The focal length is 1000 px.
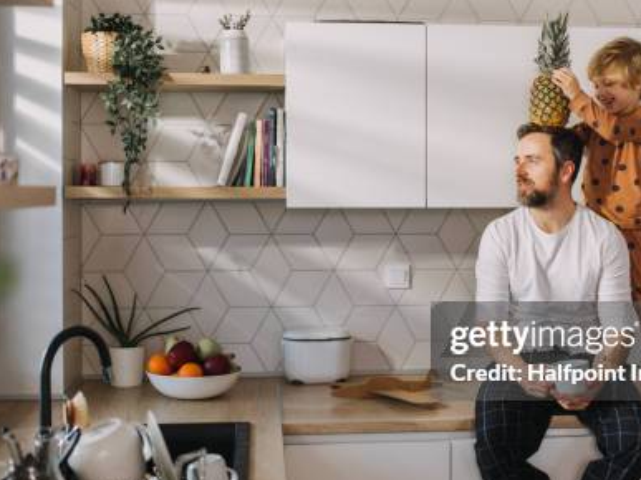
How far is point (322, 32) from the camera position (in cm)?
303

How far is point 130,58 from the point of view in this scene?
303 centimetres

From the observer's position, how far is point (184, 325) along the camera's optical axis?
11.1 ft

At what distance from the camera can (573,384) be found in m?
2.79

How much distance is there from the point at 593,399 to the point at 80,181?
67.8 inches

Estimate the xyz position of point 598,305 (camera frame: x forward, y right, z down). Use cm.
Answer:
(285, 80, 19)

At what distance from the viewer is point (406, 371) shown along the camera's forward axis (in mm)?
3437

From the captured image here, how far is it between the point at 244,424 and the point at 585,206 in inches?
49.5

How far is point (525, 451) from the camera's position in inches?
109

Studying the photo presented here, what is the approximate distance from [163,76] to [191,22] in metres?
0.33

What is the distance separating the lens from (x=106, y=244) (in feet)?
11.0

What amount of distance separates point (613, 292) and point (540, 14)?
43.6 inches

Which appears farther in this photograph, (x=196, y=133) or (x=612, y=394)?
(x=196, y=133)

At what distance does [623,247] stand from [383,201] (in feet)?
2.36

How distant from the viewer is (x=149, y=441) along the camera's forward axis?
1.91 metres

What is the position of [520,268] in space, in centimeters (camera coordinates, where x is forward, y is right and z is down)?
(287, 58, 8)

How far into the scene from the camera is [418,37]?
9.96 ft

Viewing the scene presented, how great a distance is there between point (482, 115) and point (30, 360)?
1575 mm

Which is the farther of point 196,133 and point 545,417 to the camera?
point 196,133

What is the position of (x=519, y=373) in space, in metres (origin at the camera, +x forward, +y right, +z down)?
(2.81, 0.56, 0.38)

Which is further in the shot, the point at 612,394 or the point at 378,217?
the point at 378,217
